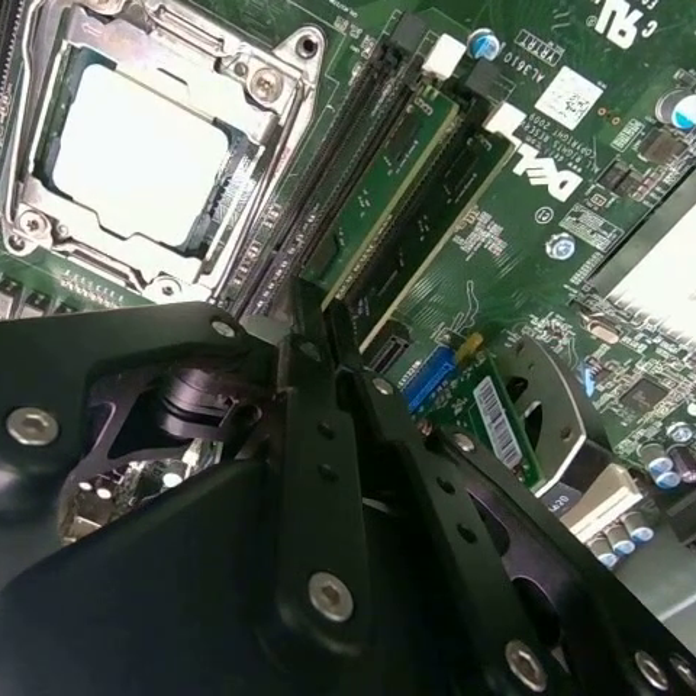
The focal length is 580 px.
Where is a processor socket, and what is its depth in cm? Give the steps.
Location: (161, 131)
Opposite edges: (17, 125), (281, 172)
Apparent size = √((281 − 17)² + (172 − 125)²) = 268 px
True size ≈ 7.7 cm
Depth = focal length × true size / apparent size = 580 × 7.7 / 268 = 16.7 cm
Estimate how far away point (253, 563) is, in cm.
6.9
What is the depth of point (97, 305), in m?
0.198
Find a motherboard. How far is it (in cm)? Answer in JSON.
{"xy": [306, 138], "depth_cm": 15.9}
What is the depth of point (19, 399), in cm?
7.3
